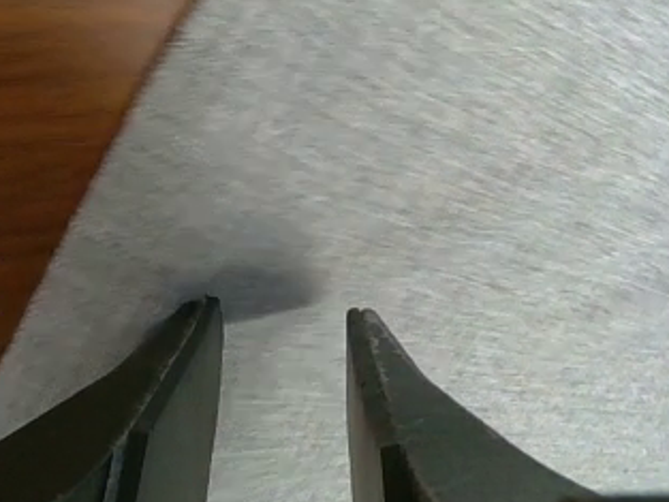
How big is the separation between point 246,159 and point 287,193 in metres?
0.011

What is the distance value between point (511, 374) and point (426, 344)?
1.32 inches

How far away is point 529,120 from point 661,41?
3.6 centimetres

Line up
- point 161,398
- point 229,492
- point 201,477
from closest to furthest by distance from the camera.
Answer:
point 161,398 < point 201,477 < point 229,492

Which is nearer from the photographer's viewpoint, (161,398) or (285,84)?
(161,398)

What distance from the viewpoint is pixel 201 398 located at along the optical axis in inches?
5.05

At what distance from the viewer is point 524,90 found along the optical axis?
16.2cm

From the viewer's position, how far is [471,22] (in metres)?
0.147

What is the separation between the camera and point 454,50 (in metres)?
0.149

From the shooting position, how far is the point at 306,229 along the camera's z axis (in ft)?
0.503

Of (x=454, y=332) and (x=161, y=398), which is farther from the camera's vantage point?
(x=454, y=332)

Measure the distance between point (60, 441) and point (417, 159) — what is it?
3.59 inches

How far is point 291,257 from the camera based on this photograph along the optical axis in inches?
6.10

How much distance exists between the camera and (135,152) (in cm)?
12.9

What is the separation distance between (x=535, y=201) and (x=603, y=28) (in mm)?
39

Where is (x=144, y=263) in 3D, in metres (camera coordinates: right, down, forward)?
(-0.032, 0.002, 0.140)

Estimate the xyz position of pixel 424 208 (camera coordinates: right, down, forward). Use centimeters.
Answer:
(1.8, -0.9, 16.5)

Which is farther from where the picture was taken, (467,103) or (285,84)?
(467,103)

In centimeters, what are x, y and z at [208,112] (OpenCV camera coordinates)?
(-2.0, -2.2, 13.1)

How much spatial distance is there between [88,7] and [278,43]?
0.101 feet

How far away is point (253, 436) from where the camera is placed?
0.174 meters

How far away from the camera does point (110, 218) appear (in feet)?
0.435

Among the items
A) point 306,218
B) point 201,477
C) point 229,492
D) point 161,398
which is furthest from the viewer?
point 229,492
